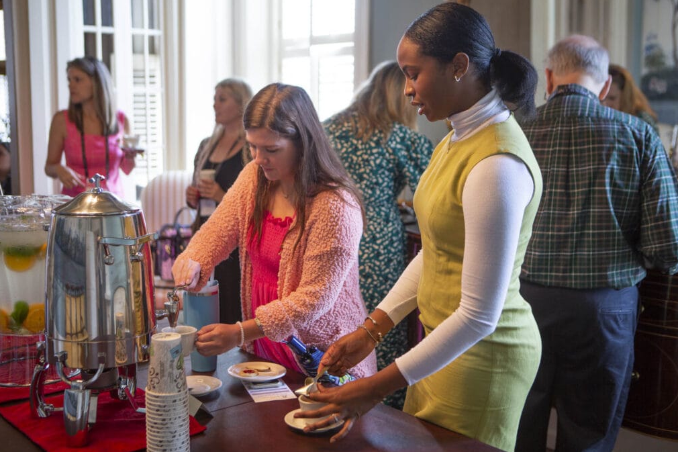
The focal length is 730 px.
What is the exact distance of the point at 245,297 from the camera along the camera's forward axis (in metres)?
1.99

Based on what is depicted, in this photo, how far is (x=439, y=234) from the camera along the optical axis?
55.4 inches

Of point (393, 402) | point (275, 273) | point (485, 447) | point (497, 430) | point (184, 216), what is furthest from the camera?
point (184, 216)

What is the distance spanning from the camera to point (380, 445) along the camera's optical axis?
1.24 m

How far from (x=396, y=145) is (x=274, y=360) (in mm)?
1388

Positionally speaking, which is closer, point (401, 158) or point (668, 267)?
point (668, 267)

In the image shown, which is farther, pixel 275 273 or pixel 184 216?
pixel 184 216

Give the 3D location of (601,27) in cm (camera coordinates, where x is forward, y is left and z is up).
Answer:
(299, -108, 81)

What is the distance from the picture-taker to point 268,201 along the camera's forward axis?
195 cm

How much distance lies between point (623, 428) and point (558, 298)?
84 centimetres

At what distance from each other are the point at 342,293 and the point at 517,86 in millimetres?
739

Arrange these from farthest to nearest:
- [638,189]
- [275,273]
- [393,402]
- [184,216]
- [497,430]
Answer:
[184,216] → [393,402] → [638,189] → [275,273] → [497,430]

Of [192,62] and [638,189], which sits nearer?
[638,189]

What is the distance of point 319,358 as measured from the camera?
1.53 metres

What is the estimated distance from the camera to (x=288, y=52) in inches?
210

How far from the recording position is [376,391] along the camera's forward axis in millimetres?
1262

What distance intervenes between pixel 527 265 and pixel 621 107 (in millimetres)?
986

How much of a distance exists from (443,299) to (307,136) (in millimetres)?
626

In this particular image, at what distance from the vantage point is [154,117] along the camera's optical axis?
559 cm

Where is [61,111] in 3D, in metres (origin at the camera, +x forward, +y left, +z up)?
(4.20, 1.60, 0.66)

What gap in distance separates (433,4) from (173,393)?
3160mm

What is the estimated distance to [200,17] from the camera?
217 inches

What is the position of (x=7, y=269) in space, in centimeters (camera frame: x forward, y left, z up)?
(159, 72, -10)
